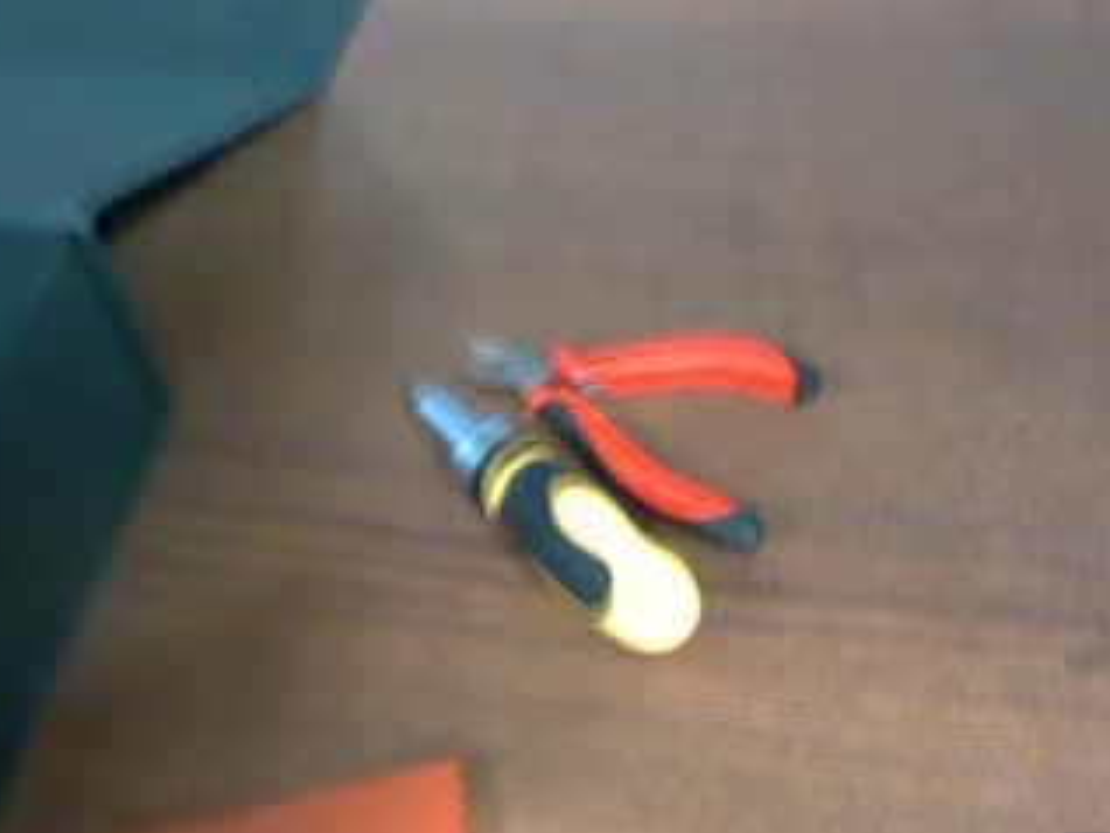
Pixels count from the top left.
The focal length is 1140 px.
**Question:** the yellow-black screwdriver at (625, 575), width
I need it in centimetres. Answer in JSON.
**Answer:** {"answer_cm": 2.6}

